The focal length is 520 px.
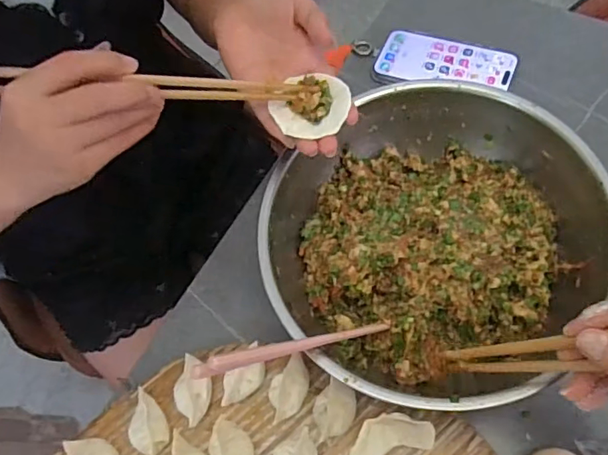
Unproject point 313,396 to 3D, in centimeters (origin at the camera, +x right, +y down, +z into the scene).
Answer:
(0.8, 13.7, 42.0)

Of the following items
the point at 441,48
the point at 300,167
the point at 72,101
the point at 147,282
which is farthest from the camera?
the point at 147,282

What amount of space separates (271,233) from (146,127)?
0.123 metres

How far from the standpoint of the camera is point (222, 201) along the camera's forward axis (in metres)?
0.754

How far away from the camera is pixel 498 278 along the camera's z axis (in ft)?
1.319

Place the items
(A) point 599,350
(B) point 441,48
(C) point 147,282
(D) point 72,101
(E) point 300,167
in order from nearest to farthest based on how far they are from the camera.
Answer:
(A) point 599,350
(D) point 72,101
(E) point 300,167
(B) point 441,48
(C) point 147,282

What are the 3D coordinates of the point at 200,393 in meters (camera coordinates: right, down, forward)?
(-0.082, 0.132, 0.417)

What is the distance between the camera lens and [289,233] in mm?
449

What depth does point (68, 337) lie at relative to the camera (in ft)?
2.479

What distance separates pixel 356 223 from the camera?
0.438 m

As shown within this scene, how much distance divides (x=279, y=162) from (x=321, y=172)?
52 mm

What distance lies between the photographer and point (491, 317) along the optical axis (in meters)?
0.411

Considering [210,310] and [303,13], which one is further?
[210,310]

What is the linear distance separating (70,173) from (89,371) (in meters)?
0.488

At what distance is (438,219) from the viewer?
42.6 cm

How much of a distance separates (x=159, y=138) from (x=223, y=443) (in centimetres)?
43.1

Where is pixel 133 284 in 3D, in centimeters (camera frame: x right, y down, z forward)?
(-23.4, 7.8, 72.8)

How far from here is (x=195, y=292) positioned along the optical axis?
0.498 meters

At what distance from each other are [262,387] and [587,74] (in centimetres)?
46.6

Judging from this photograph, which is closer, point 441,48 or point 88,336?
point 441,48

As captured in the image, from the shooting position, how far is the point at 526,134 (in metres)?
0.440

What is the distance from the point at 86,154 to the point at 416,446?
32.0cm
